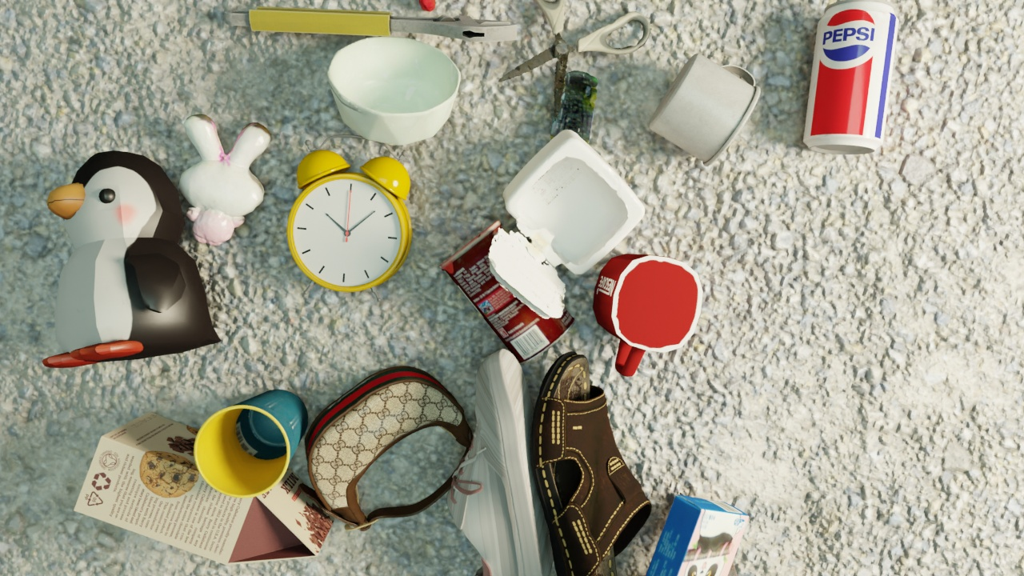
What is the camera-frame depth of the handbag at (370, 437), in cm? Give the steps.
Edge pixels: (319, 500), (457, 400)
Actual span across the view ≈ 16.4 cm
Apparent span = √((457 - 319)² + (500 - 400)²) = 170 px
Focal length ≈ 730 px
Depth = focal length × actual span / apparent span = 730 × 16.4 / 170 = 70.4 cm
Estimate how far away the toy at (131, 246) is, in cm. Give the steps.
Edge pixels: (131, 152), (131, 359)
Actual span across the view ≈ 18.5 cm
Apparent span = 359 - 152 = 207 px
Depth = focal length × actual span / apparent span = 730 × 18.5 / 207 = 65.2 cm
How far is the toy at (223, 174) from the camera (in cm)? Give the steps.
Edge pixels: (210, 118), (210, 245)
Actual span across the view ≈ 11.9 cm
Apparent span = 245 - 118 = 127 px
Depth = focal length × actual span / apparent span = 730 × 11.9 / 127 = 68.4 cm
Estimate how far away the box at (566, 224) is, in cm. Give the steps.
Edge pixels: (607, 163), (503, 287)
Actual span across the view ≈ 14.4 cm
Apparent span = √((607 - 503)² + (287 - 163)²) = 162 px
Depth = focal length × actual span / apparent span = 730 × 14.4 / 162 = 64.9 cm
